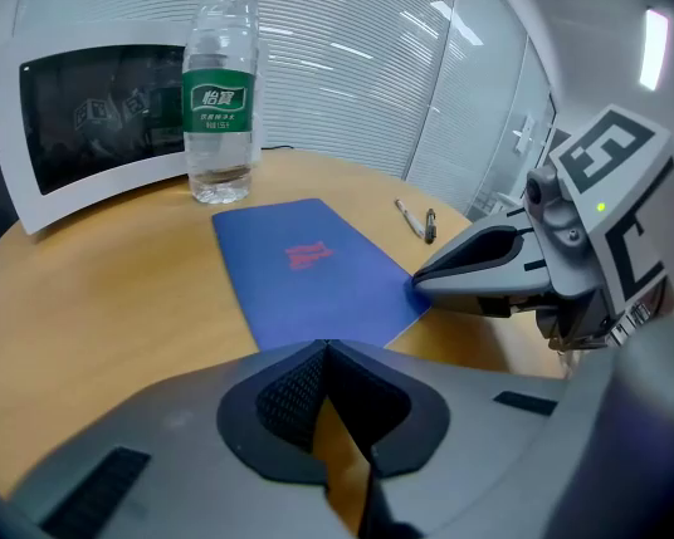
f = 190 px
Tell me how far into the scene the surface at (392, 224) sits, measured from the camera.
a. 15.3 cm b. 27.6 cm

b

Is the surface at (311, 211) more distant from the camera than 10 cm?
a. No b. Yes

b

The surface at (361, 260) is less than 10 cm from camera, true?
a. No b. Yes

a

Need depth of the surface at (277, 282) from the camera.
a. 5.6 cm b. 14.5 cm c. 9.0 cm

b

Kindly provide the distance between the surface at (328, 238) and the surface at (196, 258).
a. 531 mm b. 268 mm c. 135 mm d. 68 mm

c

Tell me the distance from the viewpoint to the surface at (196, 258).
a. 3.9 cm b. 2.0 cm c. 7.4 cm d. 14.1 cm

d

